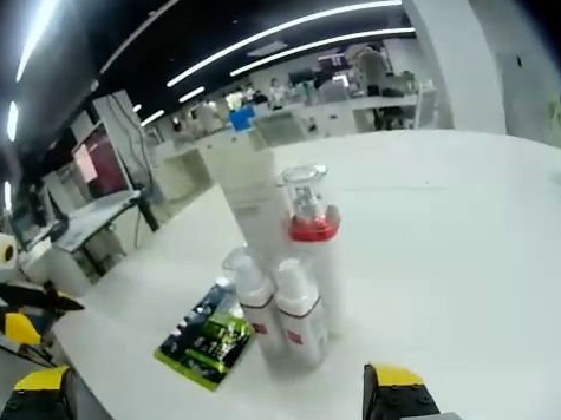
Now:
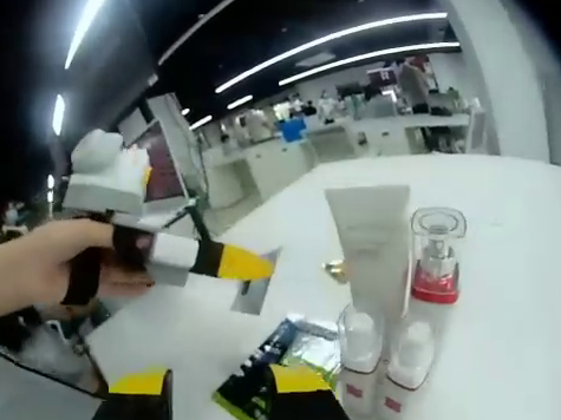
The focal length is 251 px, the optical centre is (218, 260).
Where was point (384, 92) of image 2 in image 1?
[335, 77]
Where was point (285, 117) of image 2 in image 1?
[236, 106]
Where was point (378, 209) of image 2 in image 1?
[250, 172]
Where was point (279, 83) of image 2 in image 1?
[230, 73]
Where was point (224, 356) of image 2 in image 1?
[165, 321]
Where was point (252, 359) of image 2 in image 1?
[186, 319]
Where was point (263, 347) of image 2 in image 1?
[196, 309]
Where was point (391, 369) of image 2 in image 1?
[277, 301]
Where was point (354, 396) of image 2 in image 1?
[262, 334]
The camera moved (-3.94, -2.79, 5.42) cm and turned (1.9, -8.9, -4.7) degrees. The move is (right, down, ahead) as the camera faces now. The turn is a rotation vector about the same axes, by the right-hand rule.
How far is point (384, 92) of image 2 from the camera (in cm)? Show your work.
Match in image 1: (335, 77)
Lens distortion: too large to triangulate
Depth by eye: about 280.0 cm
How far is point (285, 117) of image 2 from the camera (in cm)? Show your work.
Match in image 1: (236, 106)
Lens distortion: too large to triangulate
Depth by eye: about 432.6 cm
